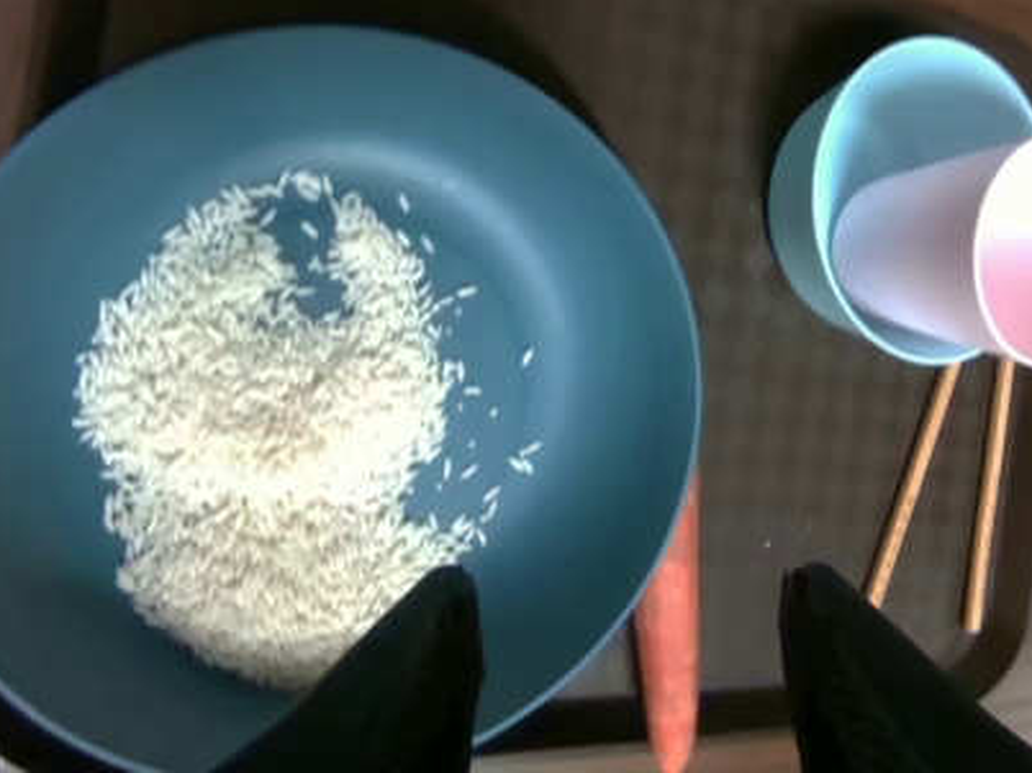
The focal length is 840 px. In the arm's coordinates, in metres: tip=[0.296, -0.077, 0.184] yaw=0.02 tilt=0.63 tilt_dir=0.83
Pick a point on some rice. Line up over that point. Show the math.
Rice: at (258, 417)
Spot straight below the gripper: (366, 409)
Error right in the image ≈ -0.031 m
Error up in the image ≈ 0.000 m
Image right, in the arm's axes = (cos(yaw), sin(yaw)) = (cos(0.02), sin(0.02)) = (1.000, 0.020)
Image up, in the arm's axes = (-sin(yaw), cos(yaw)) = (-0.020, 1.000)
Move = error right × image right + error up × image up = -0.031 × (1.000, 0.020) + 0.000 × (-0.020, 1.000) = (-0.031, -0.001) m
Goal = tip + move = (0.296, -0.077) + (-0.031, -0.001) = (0.265, -0.078) m
Distance to move = √((-0.031)² + (-0.001)²) = 0.031 m
Lined up to begin with (within 0.02 m)? 0.031 ≥ 0.02, so no
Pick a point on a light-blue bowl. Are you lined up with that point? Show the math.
Light-blue bowl: at (930, 104)
Spot straight below the gripper: (366, 409)
Error right in the image ≈ 0.208 m
Error up in the image ≈ 0.113 m
Image right, in the arm's axes = (cos(yaw), sin(yaw)) = (cos(0.02), sin(0.02)) = (1.000, 0.020)
Image up, in the arm's axes = (-sin(yaw), cos(yaw)) = (-0.020, 1.000)
Move = error right × image right + error up × image up = 0.208 × (1.000, 0.020) + 0.113 × (-0.020, 1.000) = (0.206, 0.117) m
Goal = tip + move = (0.296, -0.077) + (0.206, 0.117) = (0.502, 0.040) m
Distance to move = √(0.206² + 0.117²) = 0.237 m
Lined up (within 0.02 m)? 0.237 ≥ 0.02, so no
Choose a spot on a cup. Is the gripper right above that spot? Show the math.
Cup: at (981, 237)
Spot straight below the gripper: (366, 409)
Error right in the image ≈ 0.169 m
Error up in the image ≈ 0.056 m
Image right, in the arm's axes = (cos(yaw), sin(yaw)) = (cos(0.02), sin(0.02)) = (1.000, 0.020)
Image up, in the arm's axes = (-sin(yaw), cos(yaw)) = (-0.020, 1.000)
Move = error right × image right + error up × image up = 0.169 × (1.000, 0.020) + 0.056 × (-0.020, 1.000) = (0.168, 0.059) m
Goal = tip + move = (0.296, -0.077) + (0.168, 0.059) = (0.464, -0.018) m
Distance to move = √(0.168² + 0.059²) = 0.178 m
Lined up (within 0.02 m)? 0.178 ≥ 0.02, so no
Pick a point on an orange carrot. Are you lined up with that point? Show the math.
Orange carrot: at (668, 609)
Spot straight below the gripper: (366, 409)
Error right in the image ≈ 0.095 m
Error up in the image ≈ -0.069 m
Image right, in the arm's axes = (cos(yaw), sin(yaw)) = (cos(0.02), sin(0.02)) = (1.000, 0.020)
Image up, in the arm's axes = (-sin(yaw), cos(yaw)) = (-0.020, 1.000)
Move = error right × image right + error up × image up = 0.095 × (1.000, 0.020) + (-0.069) × (-0.020, 1.000) = (0.096, -0.067) m
Goal = tip + move = (0.296, -0.077) + (0.096, -0.067) = (0.392, -0.144) m
Distance to move = √(0.096² + (-0.067)²) = 0.117 m
Lined up (within 0.02 m)? 0.117 ≥ 0.02, so no
